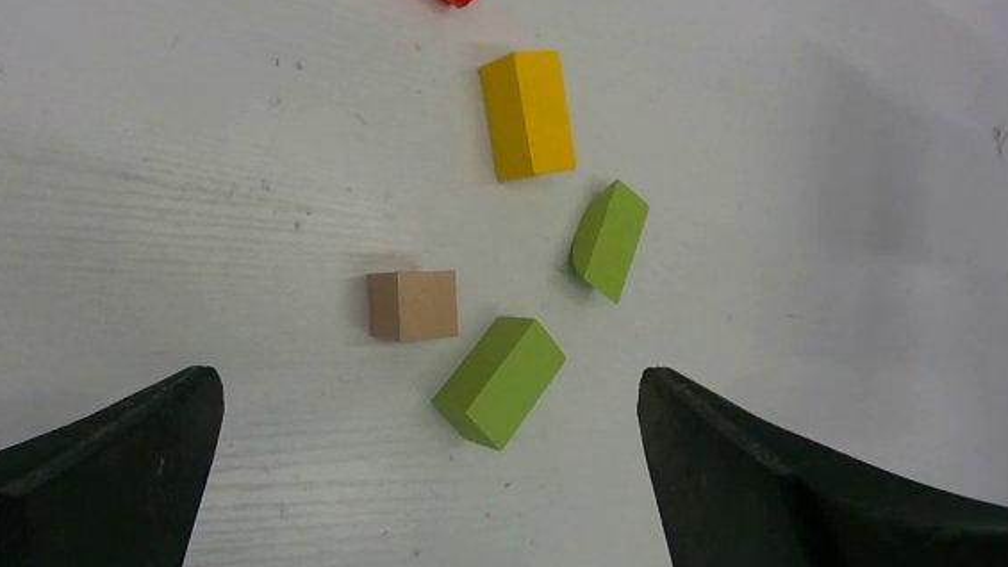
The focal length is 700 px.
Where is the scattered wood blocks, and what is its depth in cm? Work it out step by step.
Pixel: (498, 382)
Opposite edges: (460, 434), (541, 326)
Size in pixels = √((541 − 460)² + (434 − 326)²) = 135 px
True size ≈ 5.5 cm
Distance = focal length × true size ÷ size in pixels = 700 × 5.5 ÷ 135 = 28.5 cm
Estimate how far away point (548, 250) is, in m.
0.32
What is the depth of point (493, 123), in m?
0.29
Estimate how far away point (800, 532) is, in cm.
8.1
